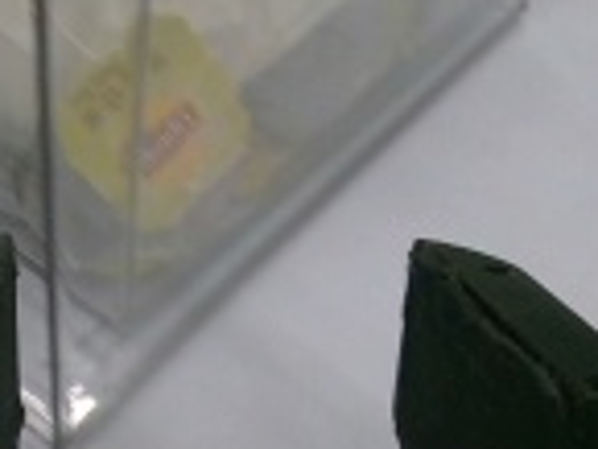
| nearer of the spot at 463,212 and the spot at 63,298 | The spot at 63,298 |
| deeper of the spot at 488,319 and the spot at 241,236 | The spot at 241,236 |
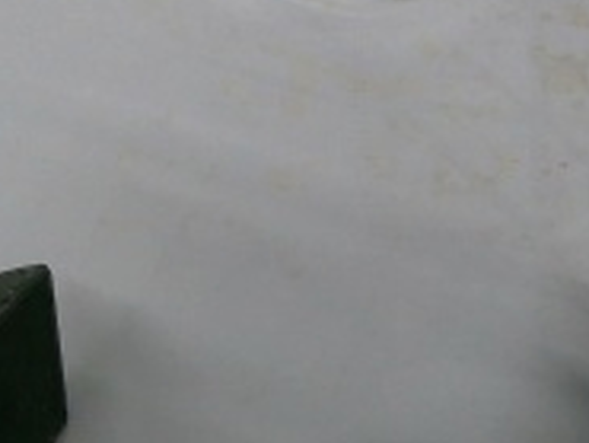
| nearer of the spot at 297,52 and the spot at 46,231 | The spot at 46,231 |
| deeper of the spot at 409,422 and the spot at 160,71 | The spot at 160,71 |
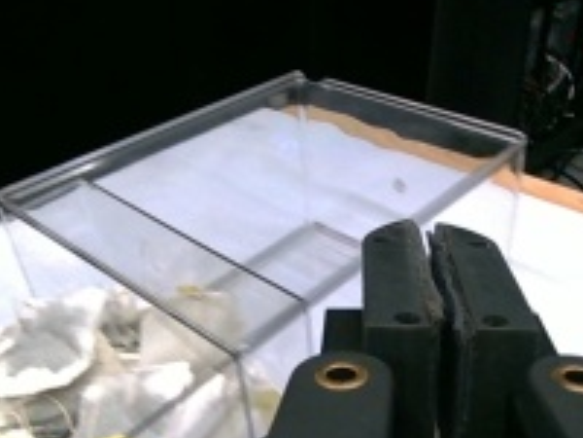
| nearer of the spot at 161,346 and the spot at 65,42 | The spot at 161,346 |
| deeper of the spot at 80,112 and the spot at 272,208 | The spot at 80,112 |
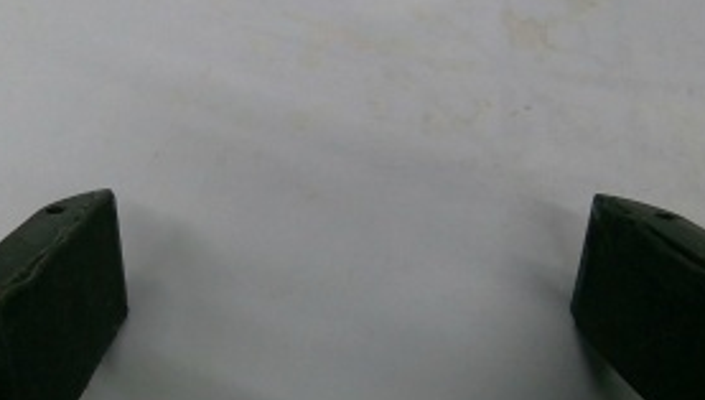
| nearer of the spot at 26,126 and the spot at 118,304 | The spot at 118,304 |
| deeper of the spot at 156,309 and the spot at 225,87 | The spot at 225,87 |
